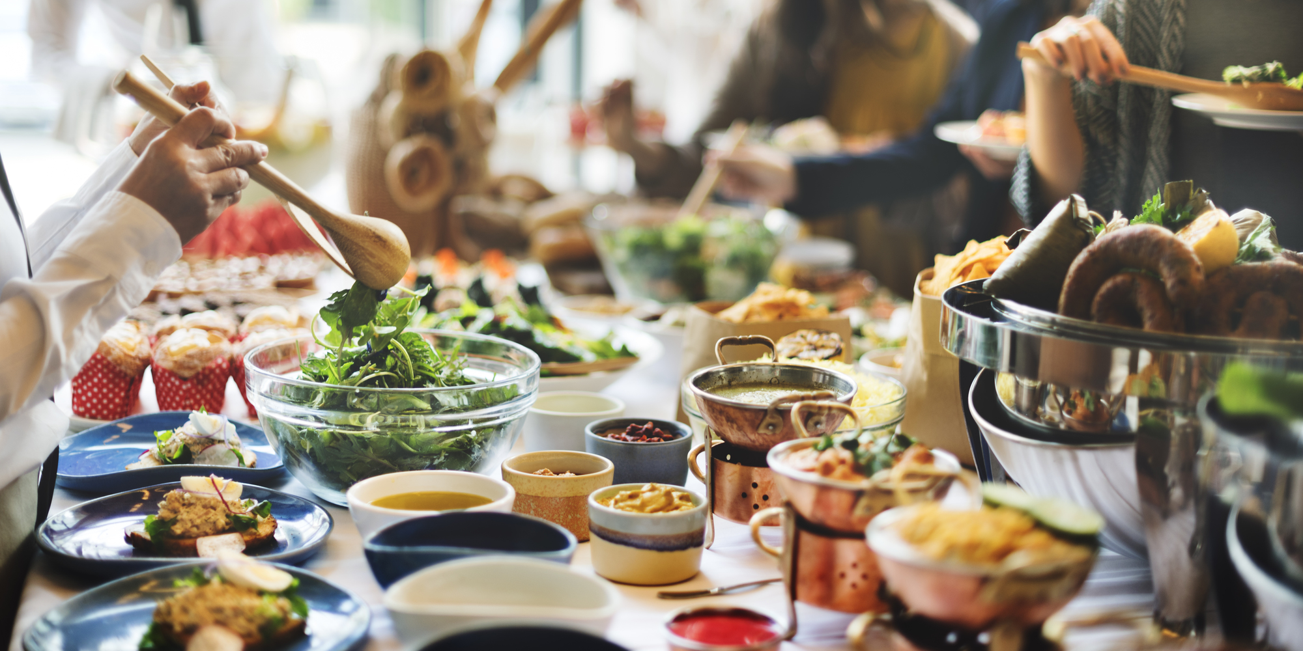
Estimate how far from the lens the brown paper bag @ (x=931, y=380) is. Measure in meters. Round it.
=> I'd say 1.02 m.
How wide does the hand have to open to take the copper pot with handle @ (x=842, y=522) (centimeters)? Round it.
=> The copper pot with handle @ (x=842, y=522): about 12 cm.
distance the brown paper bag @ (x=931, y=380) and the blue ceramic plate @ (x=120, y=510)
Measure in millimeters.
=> Just about 662 mm.
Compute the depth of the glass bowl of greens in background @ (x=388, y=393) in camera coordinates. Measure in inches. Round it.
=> About 36 in from the camera.
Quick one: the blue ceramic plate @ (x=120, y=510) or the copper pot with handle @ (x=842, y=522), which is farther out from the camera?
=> The blue ceramic plate is further.
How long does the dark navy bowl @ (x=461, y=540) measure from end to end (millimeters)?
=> Best guess, 140 mm.
